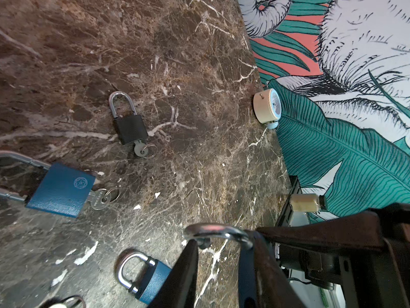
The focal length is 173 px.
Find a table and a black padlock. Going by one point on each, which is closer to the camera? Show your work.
Table: at (195, 67), depth ≈ 32.9 cm
Black padlock: at (130, 129), depth ≈ 20.6 cm
Depths: 20.6 < 32.9
Closer: black padlock
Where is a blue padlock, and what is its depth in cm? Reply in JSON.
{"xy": [62, 189], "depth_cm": 14.9}
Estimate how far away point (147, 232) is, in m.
0.213
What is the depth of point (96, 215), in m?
0.177
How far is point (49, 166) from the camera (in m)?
0.154
